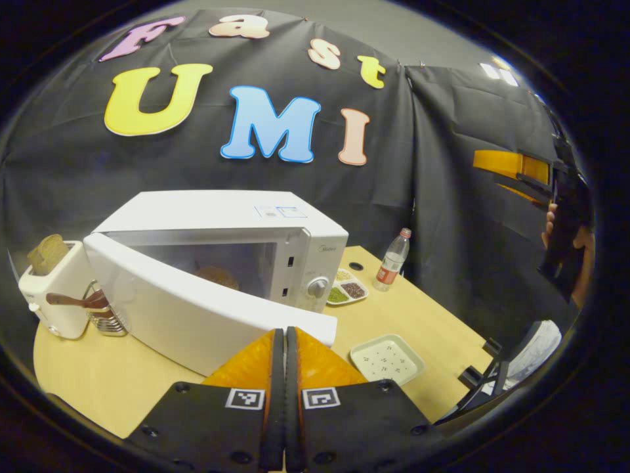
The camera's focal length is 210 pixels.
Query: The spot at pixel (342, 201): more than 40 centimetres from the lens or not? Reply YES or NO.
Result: YES
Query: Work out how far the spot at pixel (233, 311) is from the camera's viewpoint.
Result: ~14.8 centimetres
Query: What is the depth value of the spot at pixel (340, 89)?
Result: ~68.7 centimetres
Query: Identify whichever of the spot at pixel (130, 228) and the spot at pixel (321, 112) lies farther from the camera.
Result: the spot at pixel (321, 112)
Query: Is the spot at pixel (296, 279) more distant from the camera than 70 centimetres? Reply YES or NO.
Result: NO
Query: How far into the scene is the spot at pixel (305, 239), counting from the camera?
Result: ~33.9 centimetres
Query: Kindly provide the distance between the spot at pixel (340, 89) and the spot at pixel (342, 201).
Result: ~58.0 centimetres
